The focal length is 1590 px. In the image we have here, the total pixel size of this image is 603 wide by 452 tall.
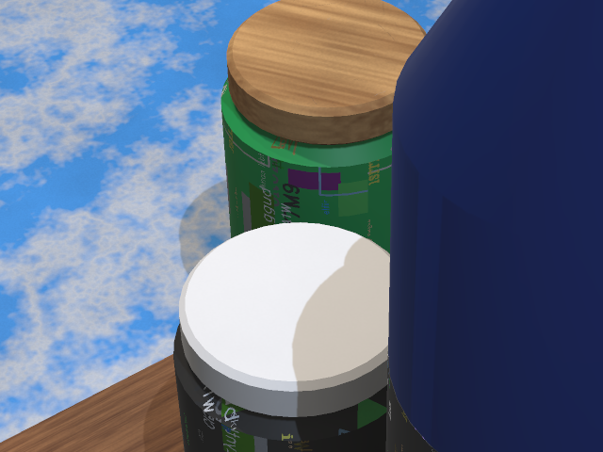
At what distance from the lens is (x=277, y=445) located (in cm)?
45.7

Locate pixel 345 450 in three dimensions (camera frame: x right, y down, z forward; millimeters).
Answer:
(13, 65, 462)

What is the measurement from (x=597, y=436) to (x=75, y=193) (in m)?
0.372

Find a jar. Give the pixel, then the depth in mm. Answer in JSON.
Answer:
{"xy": [285, 343], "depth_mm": 456}

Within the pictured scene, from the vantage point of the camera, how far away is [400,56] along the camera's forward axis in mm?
506

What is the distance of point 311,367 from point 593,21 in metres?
0.183

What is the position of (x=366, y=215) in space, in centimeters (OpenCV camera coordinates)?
(2.1, -0.4, 51.4)

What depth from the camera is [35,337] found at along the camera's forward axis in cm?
60.8

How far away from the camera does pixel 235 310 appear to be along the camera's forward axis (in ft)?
1.529

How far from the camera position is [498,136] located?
30.3 centimetres

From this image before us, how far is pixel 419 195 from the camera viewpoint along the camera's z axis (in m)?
0.322

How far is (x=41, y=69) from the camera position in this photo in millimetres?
732

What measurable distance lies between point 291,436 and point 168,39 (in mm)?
333

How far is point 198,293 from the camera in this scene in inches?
18.56

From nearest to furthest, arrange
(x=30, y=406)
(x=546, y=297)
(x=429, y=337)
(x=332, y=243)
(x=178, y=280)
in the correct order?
(x=546, y=297)
(x=429, y=337)
(x=332, y=243)
(x=30, y=406)
(x=178, y=280)

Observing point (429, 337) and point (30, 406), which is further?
point (30, 406)

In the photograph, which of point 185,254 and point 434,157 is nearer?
point 434,157

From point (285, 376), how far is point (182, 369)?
41 mm
